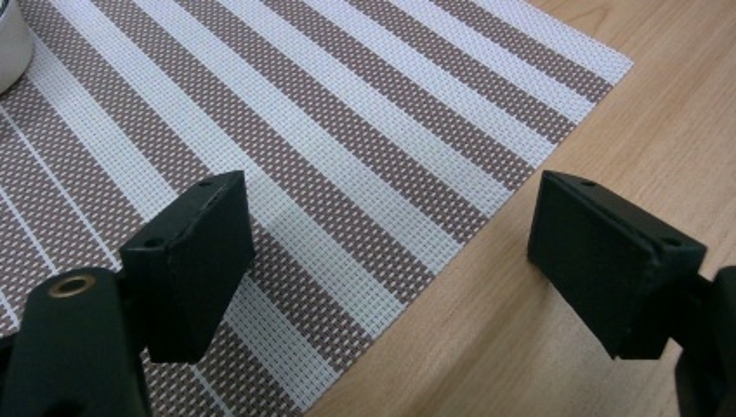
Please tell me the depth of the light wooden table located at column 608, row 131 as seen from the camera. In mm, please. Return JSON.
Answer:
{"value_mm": 119}
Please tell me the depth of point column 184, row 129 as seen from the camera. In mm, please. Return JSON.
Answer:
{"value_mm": 120}
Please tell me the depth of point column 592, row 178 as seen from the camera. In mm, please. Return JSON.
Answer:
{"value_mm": 112}
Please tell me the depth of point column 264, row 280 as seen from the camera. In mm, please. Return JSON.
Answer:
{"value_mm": 100}
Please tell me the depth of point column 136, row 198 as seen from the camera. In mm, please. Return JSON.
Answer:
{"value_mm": 110}
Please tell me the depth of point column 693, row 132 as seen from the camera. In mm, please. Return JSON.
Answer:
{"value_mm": 119}
